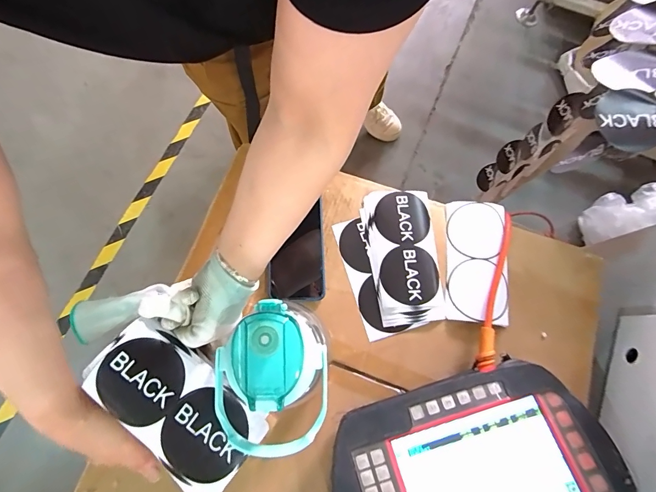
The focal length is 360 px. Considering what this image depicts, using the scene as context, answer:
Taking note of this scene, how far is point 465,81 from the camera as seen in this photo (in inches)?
52.38

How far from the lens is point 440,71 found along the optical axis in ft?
4.11

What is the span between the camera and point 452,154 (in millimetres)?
1183

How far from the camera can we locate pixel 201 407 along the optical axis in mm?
360

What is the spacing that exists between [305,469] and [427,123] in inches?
43.24

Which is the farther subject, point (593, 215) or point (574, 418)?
point (593, 215)

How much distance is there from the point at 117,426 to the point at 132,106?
1172 millimetres

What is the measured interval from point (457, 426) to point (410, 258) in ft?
0.66

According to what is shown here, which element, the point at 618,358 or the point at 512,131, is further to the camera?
the point at 512,131

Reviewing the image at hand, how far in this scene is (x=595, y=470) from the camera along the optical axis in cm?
38.7

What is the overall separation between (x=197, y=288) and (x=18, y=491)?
1036 millimetres

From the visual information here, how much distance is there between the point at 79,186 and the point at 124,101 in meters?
0.34

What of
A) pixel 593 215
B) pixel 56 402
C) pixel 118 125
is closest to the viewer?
pixel 56 402

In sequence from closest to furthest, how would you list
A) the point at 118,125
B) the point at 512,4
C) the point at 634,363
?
1. the point at 634,363
2. the point at 118,125
3. the point at 512,4

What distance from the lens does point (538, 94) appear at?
1.28m

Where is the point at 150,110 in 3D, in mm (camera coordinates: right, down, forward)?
(-629, -483, 1204)

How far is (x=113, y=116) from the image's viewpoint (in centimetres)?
116.7

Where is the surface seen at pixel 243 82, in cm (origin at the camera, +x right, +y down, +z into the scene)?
(-11.7, -22.8, 47.5)

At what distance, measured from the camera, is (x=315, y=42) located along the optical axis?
0.615 ft

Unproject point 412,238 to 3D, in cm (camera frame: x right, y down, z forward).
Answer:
(11.6, -1.2, 51.0)

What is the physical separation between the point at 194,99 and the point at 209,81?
32.39 inches

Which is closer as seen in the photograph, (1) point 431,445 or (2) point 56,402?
(2) point 56,402

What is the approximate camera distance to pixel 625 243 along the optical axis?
0.61 m
